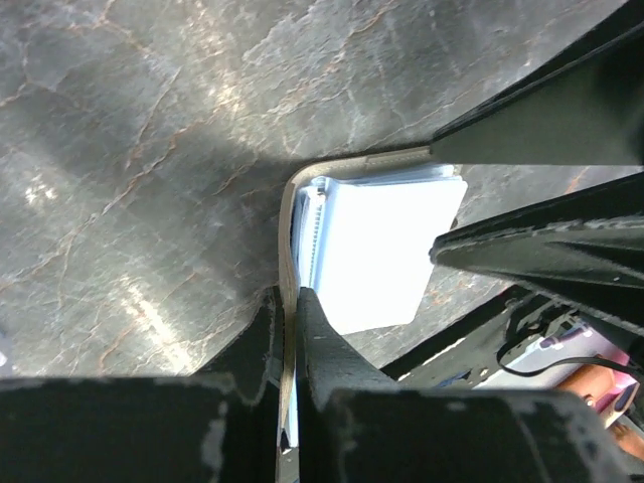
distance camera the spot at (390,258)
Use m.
0.21 m

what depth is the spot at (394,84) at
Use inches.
7 in

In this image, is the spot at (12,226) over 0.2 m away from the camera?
no

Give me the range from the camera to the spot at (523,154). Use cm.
17 cm

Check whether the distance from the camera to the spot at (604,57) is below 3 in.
no

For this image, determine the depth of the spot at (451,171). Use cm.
21 cm

